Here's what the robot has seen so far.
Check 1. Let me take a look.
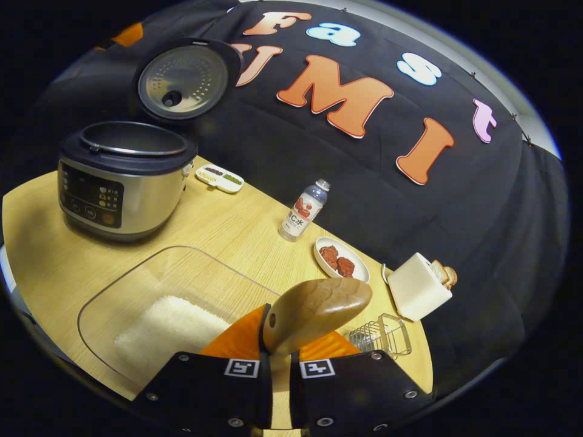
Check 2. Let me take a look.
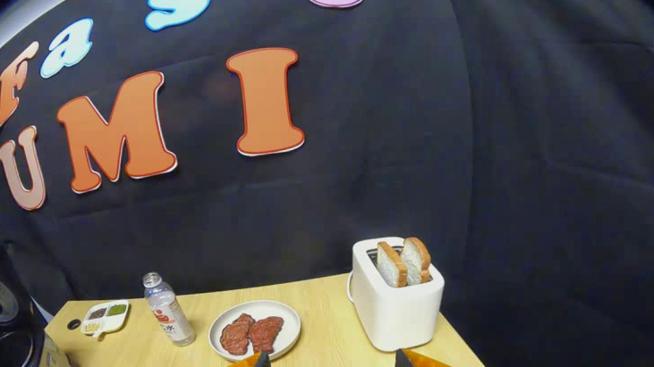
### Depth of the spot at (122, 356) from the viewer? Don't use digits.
forty-one centimetres

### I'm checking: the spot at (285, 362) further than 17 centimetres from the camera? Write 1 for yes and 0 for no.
1

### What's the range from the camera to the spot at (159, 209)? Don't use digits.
sixty-seven centimetres

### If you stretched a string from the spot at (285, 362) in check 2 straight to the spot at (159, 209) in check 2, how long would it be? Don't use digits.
fifty-four centimetres

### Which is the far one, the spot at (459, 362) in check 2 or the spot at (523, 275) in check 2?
the spot at (523, 275) in check 2

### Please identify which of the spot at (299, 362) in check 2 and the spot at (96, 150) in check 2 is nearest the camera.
the spot at (299, 362) in check 2

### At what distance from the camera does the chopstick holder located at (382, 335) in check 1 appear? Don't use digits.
twenty-two centimetres

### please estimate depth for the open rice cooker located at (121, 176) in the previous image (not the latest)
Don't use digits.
fifteen centimetres

